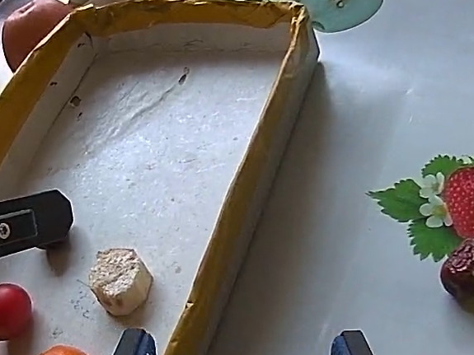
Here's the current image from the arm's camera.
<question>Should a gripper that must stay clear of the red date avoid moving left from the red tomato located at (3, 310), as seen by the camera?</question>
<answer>no</answer>
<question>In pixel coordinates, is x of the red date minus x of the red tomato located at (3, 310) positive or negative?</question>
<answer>positive</answer>
